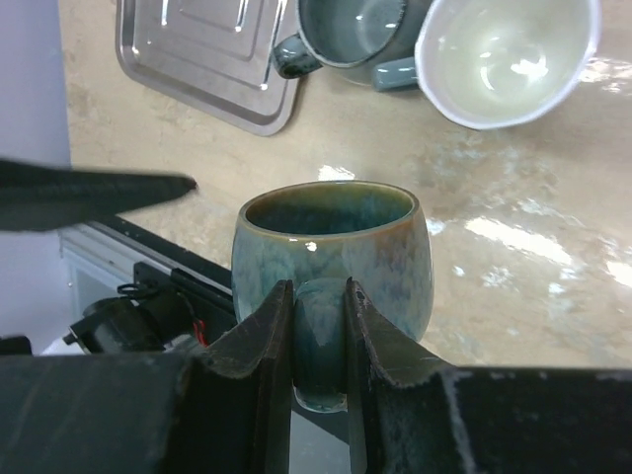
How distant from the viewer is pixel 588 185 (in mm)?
286

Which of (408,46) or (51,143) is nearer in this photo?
(408,46)

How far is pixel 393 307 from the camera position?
165mm

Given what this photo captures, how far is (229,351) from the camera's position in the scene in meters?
0.081

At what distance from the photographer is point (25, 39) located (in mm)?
510

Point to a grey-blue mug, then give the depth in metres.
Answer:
(351, 30), 0.321 metres

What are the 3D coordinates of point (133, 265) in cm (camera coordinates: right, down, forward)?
(-28.2, 3.3, 57.4)

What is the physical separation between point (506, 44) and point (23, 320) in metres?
0.788

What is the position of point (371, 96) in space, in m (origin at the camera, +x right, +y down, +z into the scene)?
(0.042, -0.130, 0.344)

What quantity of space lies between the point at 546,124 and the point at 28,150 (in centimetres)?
65.8

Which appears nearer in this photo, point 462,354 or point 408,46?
point 408,46

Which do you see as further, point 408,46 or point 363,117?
point 363,117

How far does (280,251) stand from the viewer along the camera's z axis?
157 mm

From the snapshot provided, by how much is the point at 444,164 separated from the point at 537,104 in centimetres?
13.3

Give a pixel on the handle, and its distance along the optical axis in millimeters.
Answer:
[319,326], 115 millimeters

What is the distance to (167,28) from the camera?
0.429 m

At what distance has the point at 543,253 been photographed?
1.028 ft

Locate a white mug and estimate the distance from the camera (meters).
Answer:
(505, 54), 0.287 meters

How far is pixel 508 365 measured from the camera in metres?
0.034

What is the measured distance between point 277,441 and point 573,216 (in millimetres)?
302
